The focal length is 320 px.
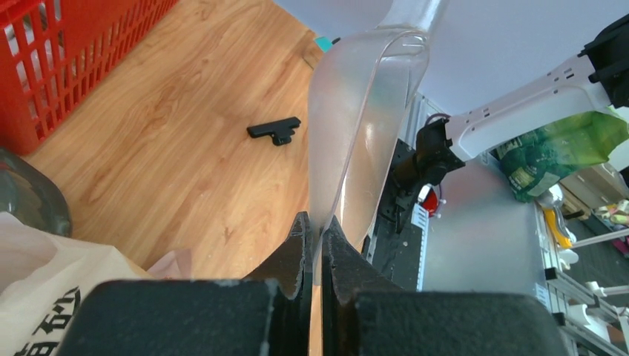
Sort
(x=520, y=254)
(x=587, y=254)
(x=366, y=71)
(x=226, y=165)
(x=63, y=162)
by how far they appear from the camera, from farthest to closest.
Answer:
(x=587, y=254), (x=520, y=254), (x=226, y=165), (x=63, y=162), (x=366, y=71)

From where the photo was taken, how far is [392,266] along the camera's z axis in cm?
53.9

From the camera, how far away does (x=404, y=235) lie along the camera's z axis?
58.2 cm

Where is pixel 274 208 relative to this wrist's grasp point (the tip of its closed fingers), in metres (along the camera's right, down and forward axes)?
(-0.066, 0.022, 0.327)

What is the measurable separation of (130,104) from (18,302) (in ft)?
1.094

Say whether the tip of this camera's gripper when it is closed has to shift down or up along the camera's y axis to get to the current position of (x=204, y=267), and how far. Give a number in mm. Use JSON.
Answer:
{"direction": "down", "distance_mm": 88}

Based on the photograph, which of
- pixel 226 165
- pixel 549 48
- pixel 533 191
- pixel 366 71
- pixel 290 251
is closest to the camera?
pixel 290 251

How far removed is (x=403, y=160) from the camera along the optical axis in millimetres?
603

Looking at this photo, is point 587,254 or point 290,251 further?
point 587,254

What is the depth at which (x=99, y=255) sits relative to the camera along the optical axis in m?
0.194

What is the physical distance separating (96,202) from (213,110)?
20.9 cm

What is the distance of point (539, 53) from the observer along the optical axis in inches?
26.65

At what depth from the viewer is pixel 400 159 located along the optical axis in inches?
25.90

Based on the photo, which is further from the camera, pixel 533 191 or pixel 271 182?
pixel 533 191

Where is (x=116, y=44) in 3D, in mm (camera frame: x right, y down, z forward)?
(-247, -166, 383)

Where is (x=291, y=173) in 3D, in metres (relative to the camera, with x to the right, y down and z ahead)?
(-0.047, -0.013, 0.518)

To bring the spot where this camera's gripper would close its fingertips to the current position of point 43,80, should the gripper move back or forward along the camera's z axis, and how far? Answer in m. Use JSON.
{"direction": "forward", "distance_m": 0.127}

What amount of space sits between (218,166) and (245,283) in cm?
44.6

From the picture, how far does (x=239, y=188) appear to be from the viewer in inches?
18.14

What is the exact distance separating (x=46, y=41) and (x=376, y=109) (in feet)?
0.922

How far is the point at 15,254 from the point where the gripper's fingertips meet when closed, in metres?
0.144

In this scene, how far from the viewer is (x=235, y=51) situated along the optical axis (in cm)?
57.0

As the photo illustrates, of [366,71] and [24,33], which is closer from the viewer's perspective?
[366,71]

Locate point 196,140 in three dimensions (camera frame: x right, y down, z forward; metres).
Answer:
(-0.177, -0.058, 0.459)

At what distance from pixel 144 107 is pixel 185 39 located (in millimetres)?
159

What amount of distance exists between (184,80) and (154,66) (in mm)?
44

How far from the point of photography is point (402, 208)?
599mm
